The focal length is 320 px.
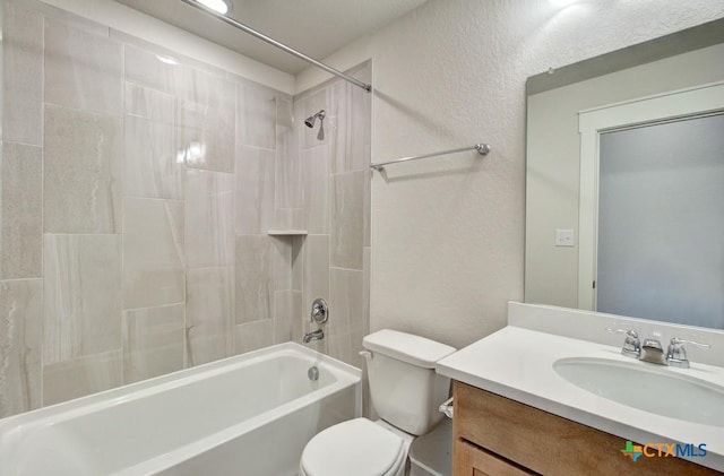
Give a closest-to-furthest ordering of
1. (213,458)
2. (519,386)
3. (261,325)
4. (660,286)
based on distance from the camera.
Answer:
(519,386), (660,286), (213,458), (261,325)

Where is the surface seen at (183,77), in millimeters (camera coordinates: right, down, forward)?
(-1063, -959, 1889)

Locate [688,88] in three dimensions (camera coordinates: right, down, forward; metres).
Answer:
(1.01, -0.46, 0.98)

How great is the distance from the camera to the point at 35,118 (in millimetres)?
1441

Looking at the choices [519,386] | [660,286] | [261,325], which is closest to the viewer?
[519,386]

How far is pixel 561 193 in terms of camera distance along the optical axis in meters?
1.21

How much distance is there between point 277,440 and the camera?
1.50 metres

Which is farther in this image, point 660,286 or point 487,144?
point 487,144

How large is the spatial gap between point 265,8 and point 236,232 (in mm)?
1314

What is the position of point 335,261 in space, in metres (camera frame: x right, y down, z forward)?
(-0.18, 0.16, 2.10)

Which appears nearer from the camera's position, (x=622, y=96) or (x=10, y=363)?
(x=622, y=96)

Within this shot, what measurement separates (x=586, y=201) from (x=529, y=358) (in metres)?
0.62

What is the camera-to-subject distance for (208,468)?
127 cm

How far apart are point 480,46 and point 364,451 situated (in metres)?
1.79

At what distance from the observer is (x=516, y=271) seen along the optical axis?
131 cm

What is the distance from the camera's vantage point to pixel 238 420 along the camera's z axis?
198 centimetres

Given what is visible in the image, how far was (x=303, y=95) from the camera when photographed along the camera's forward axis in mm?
2369

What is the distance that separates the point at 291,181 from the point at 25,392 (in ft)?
5.91

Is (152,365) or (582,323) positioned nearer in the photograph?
(582,323)

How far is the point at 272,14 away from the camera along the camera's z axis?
5.71 feet

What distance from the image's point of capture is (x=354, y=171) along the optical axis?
6.52 feet

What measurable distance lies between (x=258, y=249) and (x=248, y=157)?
0.64 m

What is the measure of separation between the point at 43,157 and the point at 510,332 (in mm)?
2188
